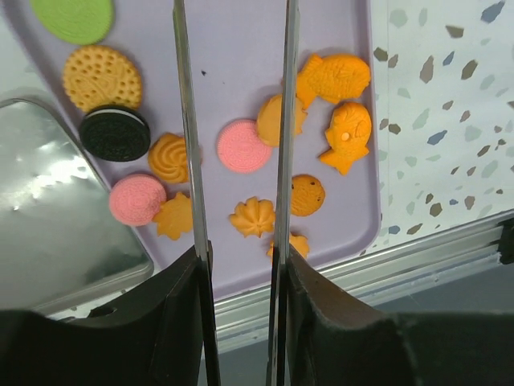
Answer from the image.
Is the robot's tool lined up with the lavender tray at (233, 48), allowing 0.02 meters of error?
no

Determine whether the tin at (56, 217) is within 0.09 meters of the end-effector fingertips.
no

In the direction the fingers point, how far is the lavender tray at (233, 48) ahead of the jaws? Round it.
about 0.14 meters

